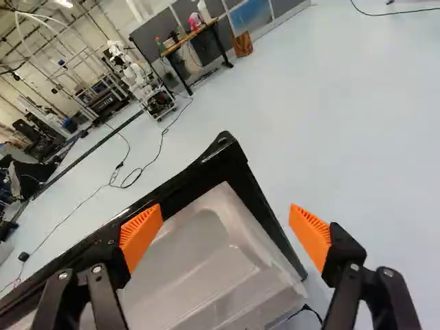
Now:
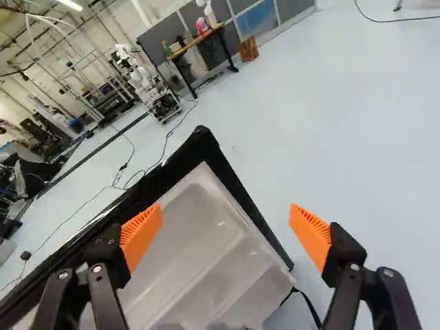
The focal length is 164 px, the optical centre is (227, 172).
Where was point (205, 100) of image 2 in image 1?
[200, 97]
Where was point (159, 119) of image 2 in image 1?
[154, 117]
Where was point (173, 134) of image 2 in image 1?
[169, 131]
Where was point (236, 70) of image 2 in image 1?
[231, 65]
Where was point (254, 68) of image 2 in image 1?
[248, 63]
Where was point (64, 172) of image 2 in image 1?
[59, 173]
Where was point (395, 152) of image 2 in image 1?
[388, 143]
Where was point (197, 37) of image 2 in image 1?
[191, 33]
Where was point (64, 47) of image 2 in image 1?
[55, 45]
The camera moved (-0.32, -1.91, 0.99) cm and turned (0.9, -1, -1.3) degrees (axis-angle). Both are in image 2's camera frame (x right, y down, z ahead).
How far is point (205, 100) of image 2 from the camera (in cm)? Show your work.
Same point in image 1: (200, 97)
Lens distortion: small
Without the rotation = (200, 97) rotated by (-0.9, 1, 1.3) degrees = (205, 100)
Shift in x = 205 - 205 = 0 px, too small to triangulate
Depth by eye ≈ 280.5 cm
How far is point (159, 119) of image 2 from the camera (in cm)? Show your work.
Same point in image 1: (154, 117)
Lens distortion: small
Without the rotation = (154, 117) rotated by (-0.9, 1, 1.3) degrees = (159, 119)
Shift in x = 159 - 159 = 0 px, too small to triangulate
Depth by eye ≈ 291.1 cm
